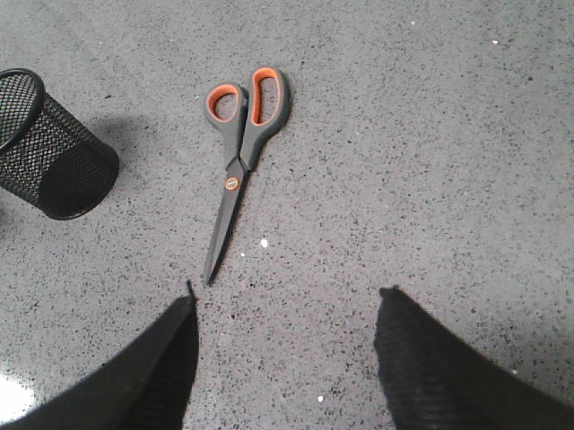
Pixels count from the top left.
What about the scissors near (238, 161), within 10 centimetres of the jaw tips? no
